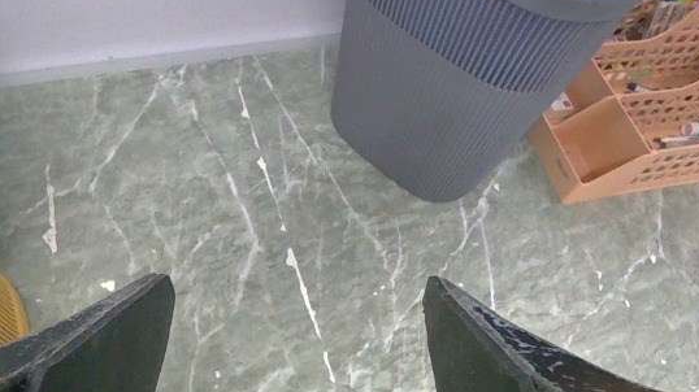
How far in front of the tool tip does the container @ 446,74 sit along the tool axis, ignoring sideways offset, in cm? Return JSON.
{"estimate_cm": 31.5}
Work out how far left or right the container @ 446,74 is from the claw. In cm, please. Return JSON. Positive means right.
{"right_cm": 11.0}
